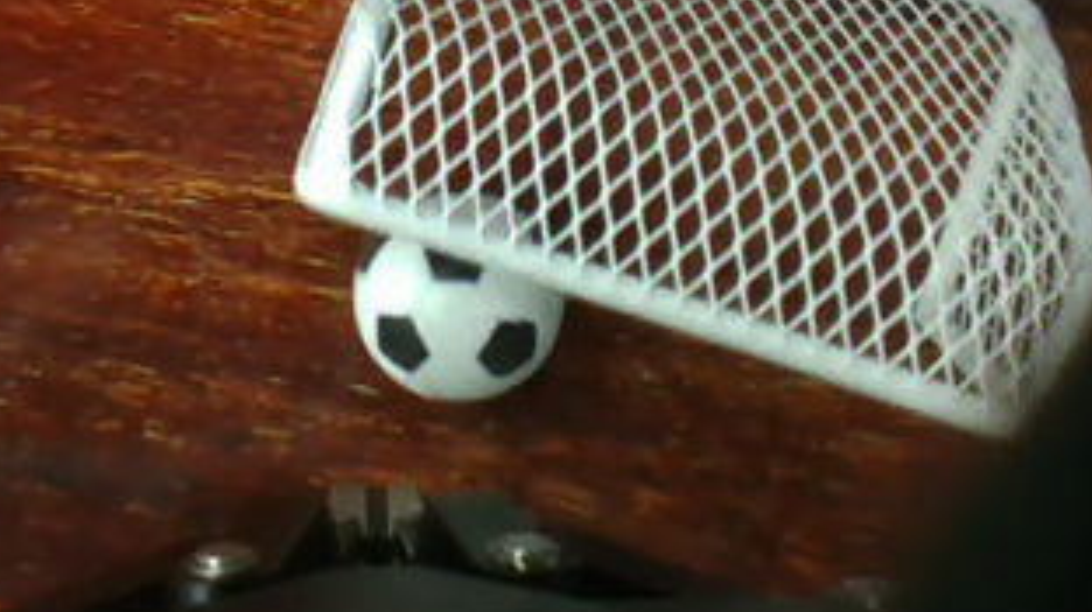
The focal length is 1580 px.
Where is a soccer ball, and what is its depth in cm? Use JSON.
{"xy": [456, 319], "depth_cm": 25.2}
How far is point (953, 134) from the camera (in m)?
0.28
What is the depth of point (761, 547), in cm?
29.0
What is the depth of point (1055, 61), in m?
0.27
